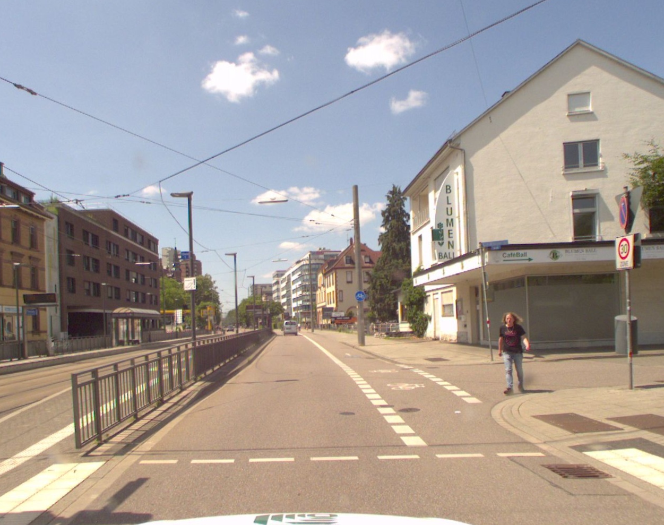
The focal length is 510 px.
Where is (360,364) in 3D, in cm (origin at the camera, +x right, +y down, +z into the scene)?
(90, 348, 1752)

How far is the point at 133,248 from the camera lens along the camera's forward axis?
249 ft

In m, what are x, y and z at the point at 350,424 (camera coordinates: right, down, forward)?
(0.25, 2.32, 7.30)

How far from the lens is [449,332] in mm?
28417

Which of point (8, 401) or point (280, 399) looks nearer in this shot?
point (280, 399)

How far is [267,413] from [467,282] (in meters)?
19.1

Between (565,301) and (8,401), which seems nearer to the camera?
(8,401)

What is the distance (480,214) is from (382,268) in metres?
33.2

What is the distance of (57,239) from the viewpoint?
50.9 m

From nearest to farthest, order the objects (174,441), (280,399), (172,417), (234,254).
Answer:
1. (174,441)
2. (172,417)
3. (280,399)
4. (234,254)

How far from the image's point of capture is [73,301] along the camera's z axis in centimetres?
5283

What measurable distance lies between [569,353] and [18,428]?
15.9 meters

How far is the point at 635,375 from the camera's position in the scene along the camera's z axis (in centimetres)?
1169

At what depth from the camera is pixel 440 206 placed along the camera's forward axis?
26591 millimetres

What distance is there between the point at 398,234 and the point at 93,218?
3985cm

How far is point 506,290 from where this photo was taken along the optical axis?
2481 cm

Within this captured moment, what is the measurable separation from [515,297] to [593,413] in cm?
1331

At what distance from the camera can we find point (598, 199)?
25.4m

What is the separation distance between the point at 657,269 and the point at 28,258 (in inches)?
1813

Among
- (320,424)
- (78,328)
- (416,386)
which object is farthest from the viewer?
(78,328)

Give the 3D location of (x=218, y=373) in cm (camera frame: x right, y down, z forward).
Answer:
(-314, 301, 1358)

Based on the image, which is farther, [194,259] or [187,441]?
[194,259]

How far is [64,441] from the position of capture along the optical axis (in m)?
6.18
